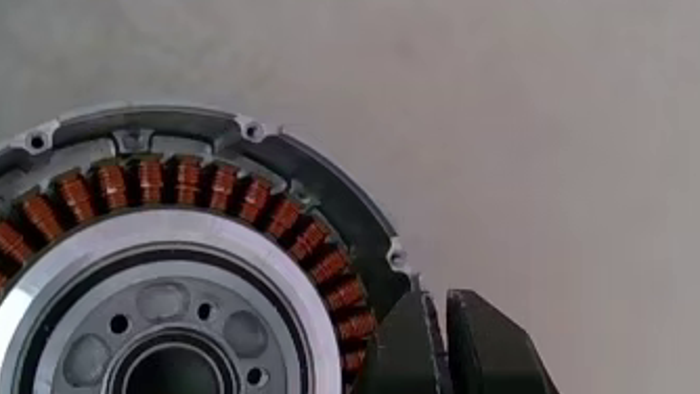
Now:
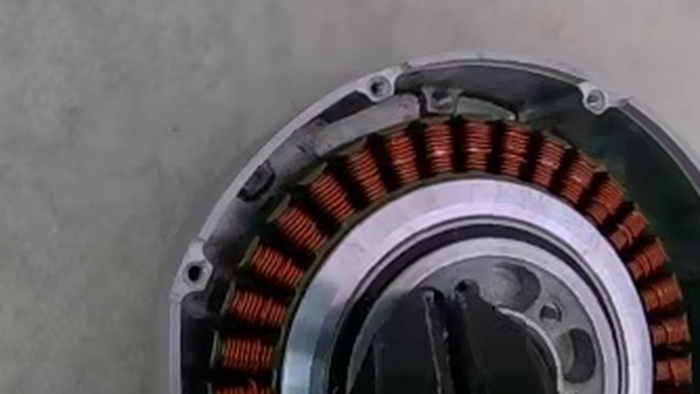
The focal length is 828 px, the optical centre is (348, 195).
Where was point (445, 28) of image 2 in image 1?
[154, 86]
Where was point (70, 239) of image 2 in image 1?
out of view
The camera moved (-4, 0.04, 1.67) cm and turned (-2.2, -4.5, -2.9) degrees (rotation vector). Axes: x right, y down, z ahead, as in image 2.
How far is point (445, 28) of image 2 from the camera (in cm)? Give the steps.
Same point in image 1: (154, 86)
Lens distortion: small
Without the rotation = (154, 86) rotated by (2.2, 4.5, 2.9) degrees = (227, 47)
Parallax in x = 227 - 445 = -218 px
Pixels from centre = 227 - 348 = -121 px
Depth = (focal length × move right - pixels from centre × move ahead) / parallax = (828 × (-4) - (-121) × 1.67) / (-218) = (-3312 - (-202.07)) / (-218) = -3109.93 / (-218) = 14.3 cm
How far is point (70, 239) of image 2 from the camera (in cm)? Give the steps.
Same point in image 1: out of view, so can't triangulate
Depth by eye ≈ 11.8 cm
